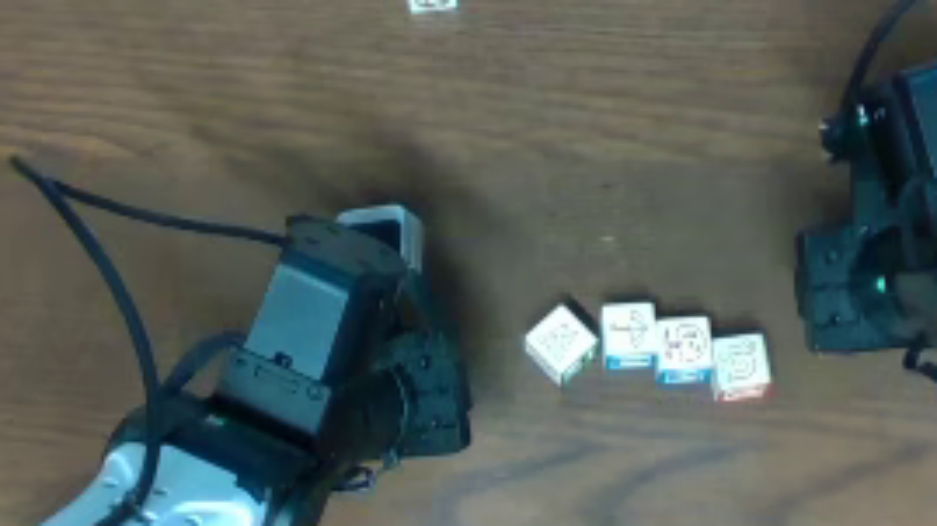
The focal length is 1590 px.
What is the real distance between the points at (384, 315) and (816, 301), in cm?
22.6
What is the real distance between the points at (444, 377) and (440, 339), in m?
0.020
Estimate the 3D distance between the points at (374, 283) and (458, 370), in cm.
11.3
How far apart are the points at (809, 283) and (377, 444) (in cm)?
22.9
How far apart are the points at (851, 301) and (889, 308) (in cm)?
4.3
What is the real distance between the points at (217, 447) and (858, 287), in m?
0.327
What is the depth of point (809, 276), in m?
0.800
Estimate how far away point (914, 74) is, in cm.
68.8
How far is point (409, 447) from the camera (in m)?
0.813
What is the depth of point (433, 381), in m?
0.802
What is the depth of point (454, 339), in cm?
79.6
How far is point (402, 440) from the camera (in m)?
0.809
